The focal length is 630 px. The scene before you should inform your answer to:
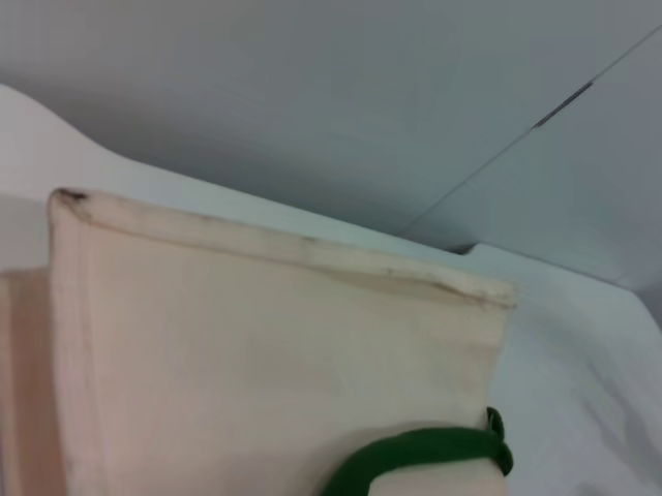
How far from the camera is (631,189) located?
0.550m

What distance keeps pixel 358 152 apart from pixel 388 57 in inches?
3.39

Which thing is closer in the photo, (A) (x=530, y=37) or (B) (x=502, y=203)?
(A) (x=530, y=37)

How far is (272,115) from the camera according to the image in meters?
0.398

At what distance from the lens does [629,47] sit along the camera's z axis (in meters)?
0.397

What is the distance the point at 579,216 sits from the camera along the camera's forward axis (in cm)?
56.9

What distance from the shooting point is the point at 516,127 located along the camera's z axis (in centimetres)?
44.2

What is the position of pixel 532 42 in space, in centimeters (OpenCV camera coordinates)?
(12.3, -12.3, 37.6)

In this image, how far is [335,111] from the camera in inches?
15.77

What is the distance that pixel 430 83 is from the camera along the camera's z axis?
38.9cm

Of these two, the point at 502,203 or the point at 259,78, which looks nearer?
the point at 259,78

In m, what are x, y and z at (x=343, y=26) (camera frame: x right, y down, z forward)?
(0.011, -0.122, 0.345)

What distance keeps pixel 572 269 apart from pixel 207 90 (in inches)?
18.10

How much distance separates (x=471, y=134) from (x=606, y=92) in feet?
0.305

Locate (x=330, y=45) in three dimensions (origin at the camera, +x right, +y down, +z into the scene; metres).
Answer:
(0.004, -0.115, 0.355)

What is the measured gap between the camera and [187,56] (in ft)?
1.142

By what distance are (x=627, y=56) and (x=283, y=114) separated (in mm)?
221

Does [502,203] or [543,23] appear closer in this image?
[543,23]

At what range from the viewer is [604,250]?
2.112 feet

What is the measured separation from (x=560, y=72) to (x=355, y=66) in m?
0.135

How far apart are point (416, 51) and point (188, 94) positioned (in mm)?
135
